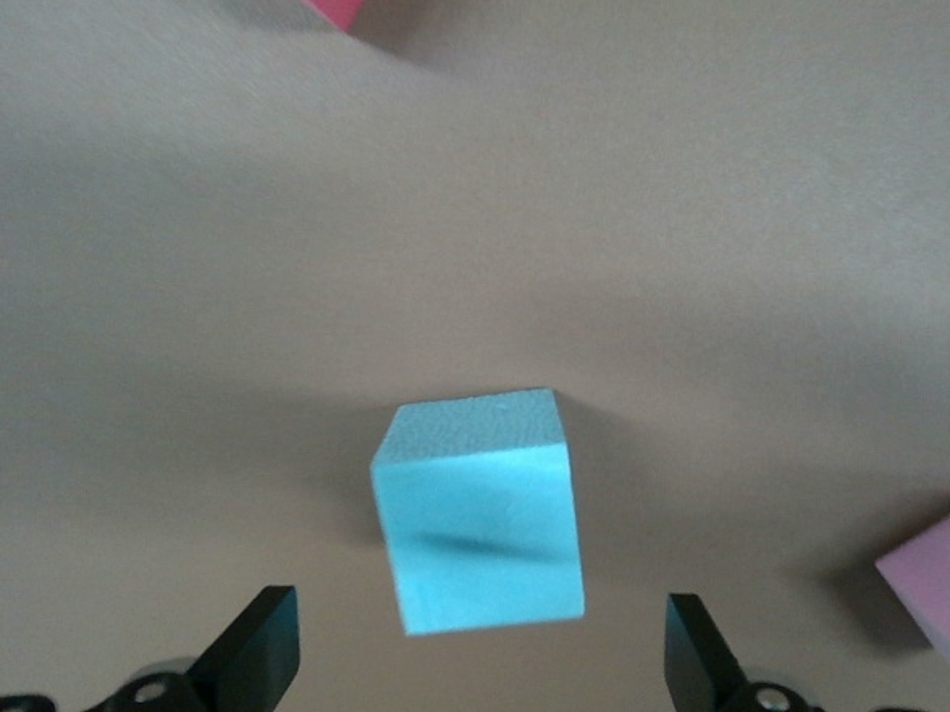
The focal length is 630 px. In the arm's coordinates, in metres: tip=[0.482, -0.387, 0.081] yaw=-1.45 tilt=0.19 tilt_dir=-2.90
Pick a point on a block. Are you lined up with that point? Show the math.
Block: at (472, 472)
Where the gripper would land: (486, 562)
Gap right in the picture ≈ -0.003 m
Gap up in the picture ≈ 0.031 m
Picture right, in the arm's axes = (cos(yaw), sin(yaw)) = (cos(-1.45), sin(-1.45)) = (0.121, -0.993)
Picture up, in the arm's axes = (-sin(yaw), cos(yaw)) = (0.993, 0.121)
Move = gap right × picture right + gap up × picture up = -0.003 × (0.121, -0.993) + 0.031 × (0.993, 0.121) = (0.030, 0.007) m
Target = tip + move = (0.482, -0.387) + (0.030, 0.007) = (0.512, -0.380) m
Distance to move = √(0.030² + 0.007²) = 0.031 m
Lined up (within 0.02 m)? 0.031 ≥ 0.02, so no
